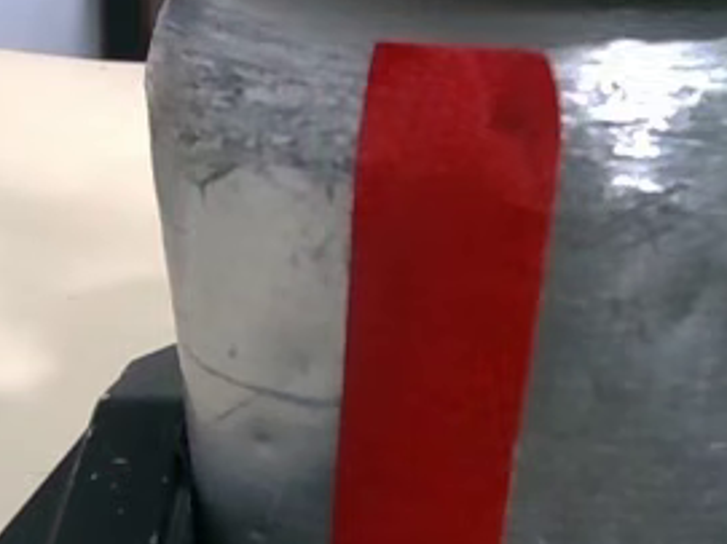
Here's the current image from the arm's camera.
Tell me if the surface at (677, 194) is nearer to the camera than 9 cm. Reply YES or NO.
YES.

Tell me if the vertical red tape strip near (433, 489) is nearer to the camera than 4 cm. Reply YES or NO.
NO.

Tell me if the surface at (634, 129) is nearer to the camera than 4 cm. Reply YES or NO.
NO.

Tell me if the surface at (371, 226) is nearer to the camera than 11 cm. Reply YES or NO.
YES.

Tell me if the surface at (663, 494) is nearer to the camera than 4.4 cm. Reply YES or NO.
NO.

